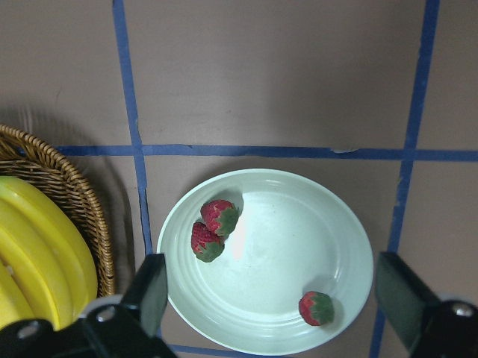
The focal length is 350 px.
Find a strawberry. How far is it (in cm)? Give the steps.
Pixel: (316, 309)
Edge pixels: (300, 313), (331, 302)
Size in pixels = sqrt((331 - 300)**2 + (313 - 302)**2) = 33 px
Actual size ~ 3.0 cm
Distance from the camera = focal length * actual size / size in pixels = 350 * 3.0 / 33 = 31.8 cm
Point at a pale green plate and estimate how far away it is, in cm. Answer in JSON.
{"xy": [297, 242], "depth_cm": 32.8}
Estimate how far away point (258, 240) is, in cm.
33.3
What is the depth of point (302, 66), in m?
0.278
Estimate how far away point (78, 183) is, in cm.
30.1
